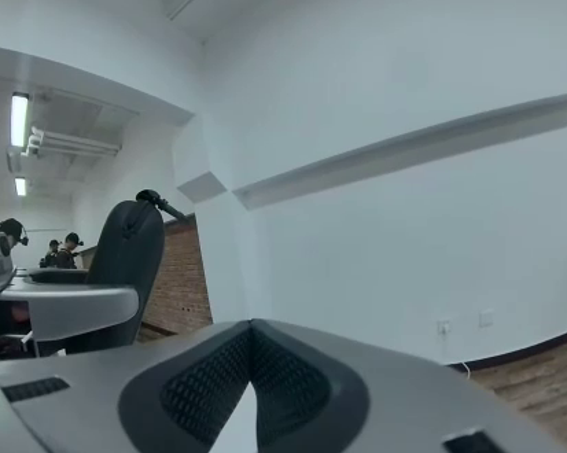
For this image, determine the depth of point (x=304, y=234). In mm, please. 1290 mm
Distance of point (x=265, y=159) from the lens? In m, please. 1.213 m
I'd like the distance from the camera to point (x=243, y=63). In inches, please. 47.5 in
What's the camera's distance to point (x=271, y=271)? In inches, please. 55.1 in
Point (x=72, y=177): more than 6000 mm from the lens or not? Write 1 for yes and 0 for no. 0
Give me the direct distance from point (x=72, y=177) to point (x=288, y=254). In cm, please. 444.3 cm
